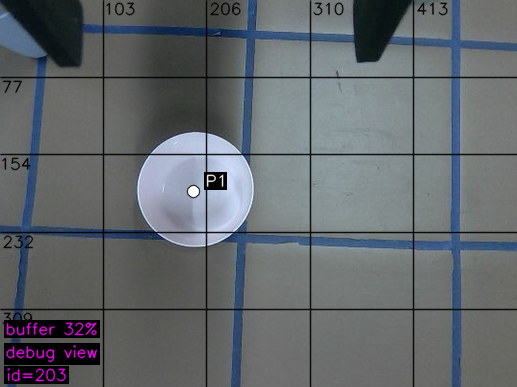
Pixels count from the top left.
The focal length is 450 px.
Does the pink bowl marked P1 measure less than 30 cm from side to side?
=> yes
